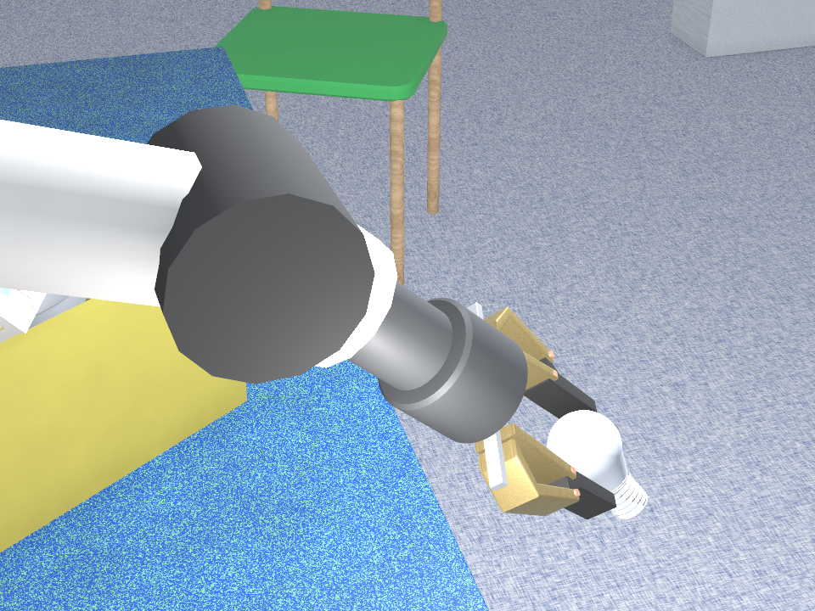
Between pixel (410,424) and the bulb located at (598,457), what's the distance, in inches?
54.4 inches.
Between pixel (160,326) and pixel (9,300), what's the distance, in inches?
5.2 inches.
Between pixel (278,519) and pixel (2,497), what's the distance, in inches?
8.4 inches.
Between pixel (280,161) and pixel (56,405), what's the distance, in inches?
18.2 inches.
